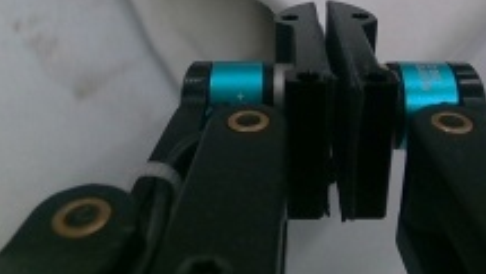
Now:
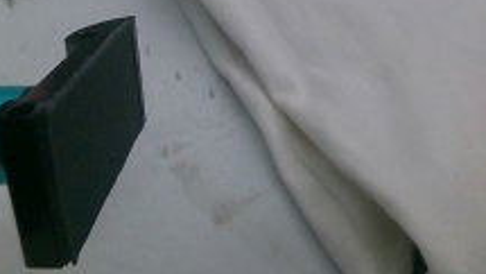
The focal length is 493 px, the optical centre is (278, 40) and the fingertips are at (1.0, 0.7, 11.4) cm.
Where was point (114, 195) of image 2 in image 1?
out of view
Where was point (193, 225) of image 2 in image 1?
[50, 101]
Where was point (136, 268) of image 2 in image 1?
out of view
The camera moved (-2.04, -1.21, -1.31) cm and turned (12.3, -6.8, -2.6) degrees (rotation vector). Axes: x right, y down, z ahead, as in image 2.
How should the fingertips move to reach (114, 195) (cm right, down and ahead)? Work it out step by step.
In image 1: out of view, so can't triangulate
Estimated depth ≈ 14.0 cm
Right of the camera = (x − centre x) × depth / focal length = (114 − 278) × 14.0 / 493 = -4.7 cm
Down from the camera = (y − centre y) × depth / focal length = (195 − 40) × 14.0 / 493 = 4.4 cm
Offset = (right, down, depth) − fingertips = (-4.7, 4.4, 14.0) − (1.0, 0.7, 11.4) = (-5.7, 3.7, 2.6) cm
Between the fingers? no
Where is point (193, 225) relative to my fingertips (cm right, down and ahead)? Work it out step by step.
In image 1: (50, 101)
Lens distortion: small
With the camera's turn undone = (50, 101) rotated by (-12.3, 6.8, 2.6) degrees = (104, 198)
Parallax in x = 104 − 193 = -89 px
Pixels from centre = 104 − 278 = -174 px
Depth = (focal length × move right − pixels from centre × move ahead) / parallax = (493 × (-2.04) − (-174) × (-1.31)) / (-89) = (-1005.72 − 227.94) / (-89) = -1233.66 / (-89) = 13.9 cm
Right of the camera = (x − centre x) × depth / focal length = (193 − 278) × 13.9 / 493 = -2.4 cm
Down from the camera = (y − centre y) × depth / focal length = (225 − 40) × 13.9 / 493 = 5.2 cm
Offset = (right, down, depth) − fingertips = (-2.4, 5.2, 13.9) − (1.0, 0.7, 11.4) = (-3.4, 4.5, 2.5) cm
Between the fingers? no
